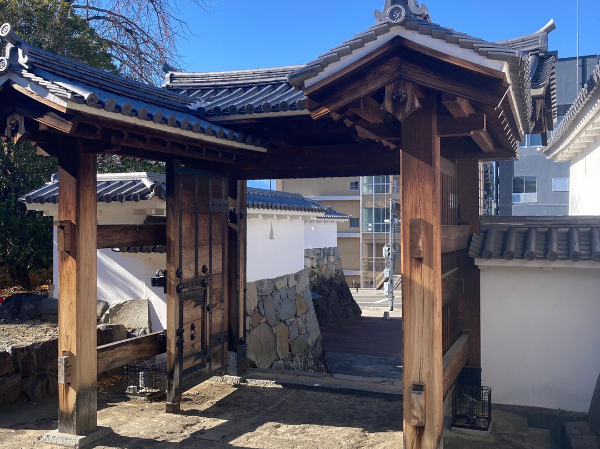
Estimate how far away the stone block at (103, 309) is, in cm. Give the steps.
Endpoints: (99, 299), (99, 320)
Physical span ≈ 35.1 cm
Apparent span = 320 - 299 = 21 px
Focal length ≈ 500 px
Depth = focal length * physical span / apparent span = 500 * 35.1 / 21 = 835.7 cm
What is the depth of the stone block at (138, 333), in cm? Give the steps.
Endpoints: (127, 333), (150, 330)
Physical span ≈ 37.0 cm
Apparent span = sqrt((150 - 127)^2 + (333 - 330)^2) = 23 px
Depth = focal length * physical span / apparent span = 500 * 37.0 / 23 = 804.3 cm
